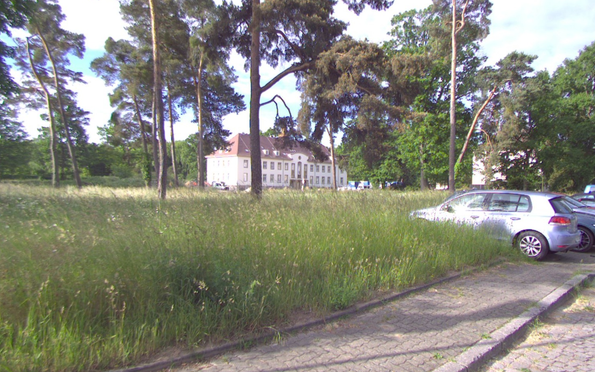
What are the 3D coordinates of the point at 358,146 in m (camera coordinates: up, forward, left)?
(1.42, 14.87, -2.26)

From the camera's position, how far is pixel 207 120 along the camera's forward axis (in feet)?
177

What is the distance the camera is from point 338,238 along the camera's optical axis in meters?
5.61

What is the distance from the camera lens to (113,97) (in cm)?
5055

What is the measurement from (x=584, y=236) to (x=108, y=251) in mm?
9488

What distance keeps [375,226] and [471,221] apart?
3.00 meters

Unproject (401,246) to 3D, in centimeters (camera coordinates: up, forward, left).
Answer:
(-90, 616, -160)

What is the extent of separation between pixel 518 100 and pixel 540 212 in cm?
5057

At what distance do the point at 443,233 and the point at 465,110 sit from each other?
2478 inches

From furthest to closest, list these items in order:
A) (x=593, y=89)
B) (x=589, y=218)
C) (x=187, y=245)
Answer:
1. (x=593, y=89)
2. (x=589, y=218)
3. (x=187, y=245)

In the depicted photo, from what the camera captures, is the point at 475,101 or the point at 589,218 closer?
the point at 589,218

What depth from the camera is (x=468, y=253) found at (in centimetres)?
690

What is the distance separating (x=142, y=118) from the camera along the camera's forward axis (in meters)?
55.5

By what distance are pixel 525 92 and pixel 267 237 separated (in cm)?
5517

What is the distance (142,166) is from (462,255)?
1943 inches

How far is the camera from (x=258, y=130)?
51.9 feet

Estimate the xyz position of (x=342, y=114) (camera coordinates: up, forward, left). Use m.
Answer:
(2.81, 16.40, -1.84)

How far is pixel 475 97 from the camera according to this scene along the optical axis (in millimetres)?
58580

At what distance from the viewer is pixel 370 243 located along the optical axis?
5.71 metres

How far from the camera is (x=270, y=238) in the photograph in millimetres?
5456

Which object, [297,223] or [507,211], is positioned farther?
[507,211]

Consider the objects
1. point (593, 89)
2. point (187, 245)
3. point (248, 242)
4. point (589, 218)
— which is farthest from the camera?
point (593, 89)

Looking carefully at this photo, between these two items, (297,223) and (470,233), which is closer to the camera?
(297,223)
